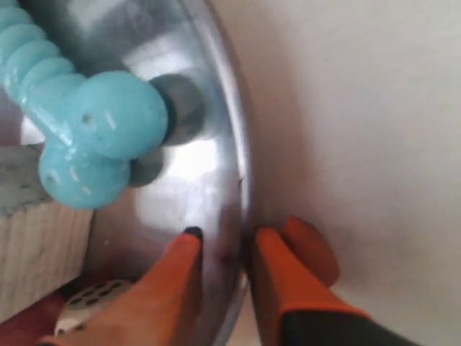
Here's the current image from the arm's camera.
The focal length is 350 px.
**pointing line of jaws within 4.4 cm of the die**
no

